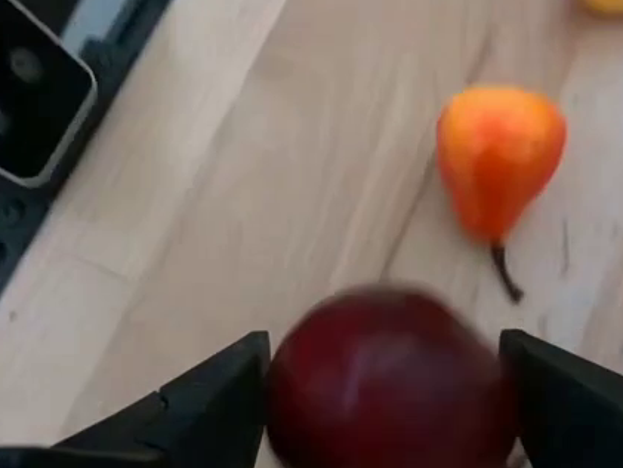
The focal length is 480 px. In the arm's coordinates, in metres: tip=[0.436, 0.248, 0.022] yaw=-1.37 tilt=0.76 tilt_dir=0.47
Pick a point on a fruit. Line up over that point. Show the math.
Fruit: pixel (391, 422)
Where the gripper would land: (382, 349)
Gap right in the image ≈ 0.006 m
Gap up in the image ≈ -0.017 m
Image right, in the arm's axes = (cos(yaw), sin(yaw)) = (cos(-1.37), sin(-1.37)) = (0.199, -0.980)
Image up, in the arm's axes = (-sin(yaw), cos(yaw)) = (0.980, 0.199)
Move = gap right × image right + gap up × image up = 0.006 × (0.199, -0.980) + (-0.017) × (0.980, 0.199) = (-0.015, -0.009) m
Goal = tip + move = (0.436, 0.248) + (-0.015, -0.009) = (0.421, 0.239) m
Distance to move = √((-0.015)² + (-0.009)²) = 0.017 m
Lined up already (within 0.02 m)? 0.017 < 0.02, so yes
